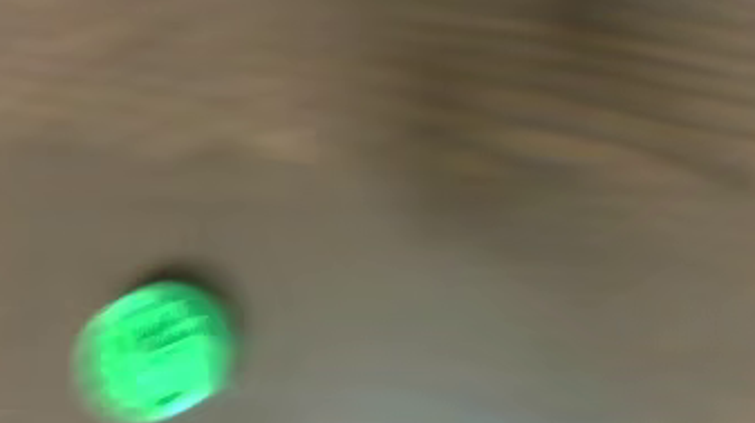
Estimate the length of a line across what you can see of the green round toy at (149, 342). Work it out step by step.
Real span ~ 5.2 cm
Edge pixels: (125, 294), (183, 410)
Span in pixels = sqrt((183 - 125)**2 + (410 - 294)**2) = 130 px
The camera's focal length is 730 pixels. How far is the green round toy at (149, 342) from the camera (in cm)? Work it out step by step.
Distance from the camera = focal length * real span / span in pixels = 730 * 5.2 / 130 = 29.2 cm
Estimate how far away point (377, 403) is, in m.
0.307
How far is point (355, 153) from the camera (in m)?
0.315
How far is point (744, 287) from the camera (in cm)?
30.9
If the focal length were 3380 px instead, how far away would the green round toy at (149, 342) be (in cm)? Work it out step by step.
Distance from the camera = focal length * real span / span in pixels = 3380 * 5.2 / 130 = 135.2 cm
